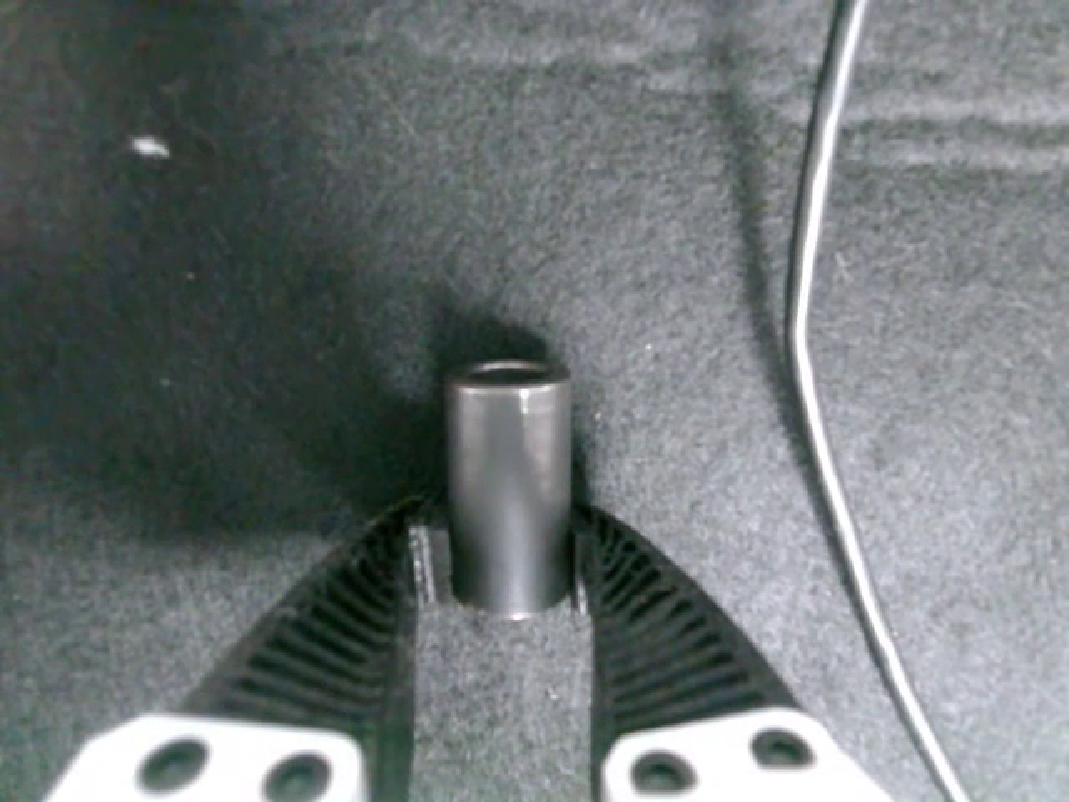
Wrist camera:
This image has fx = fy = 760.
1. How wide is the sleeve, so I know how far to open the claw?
18 millimetres
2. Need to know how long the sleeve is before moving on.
38 millimetres
